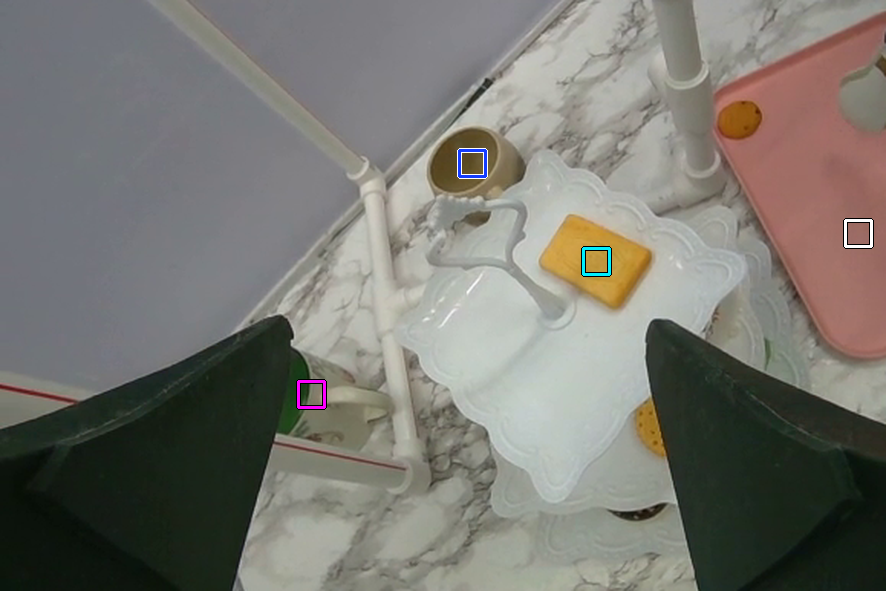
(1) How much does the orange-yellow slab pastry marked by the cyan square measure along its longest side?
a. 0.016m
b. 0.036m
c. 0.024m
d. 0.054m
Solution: d
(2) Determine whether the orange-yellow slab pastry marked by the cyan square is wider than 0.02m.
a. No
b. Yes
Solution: b
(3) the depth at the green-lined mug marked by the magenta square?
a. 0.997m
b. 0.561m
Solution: b
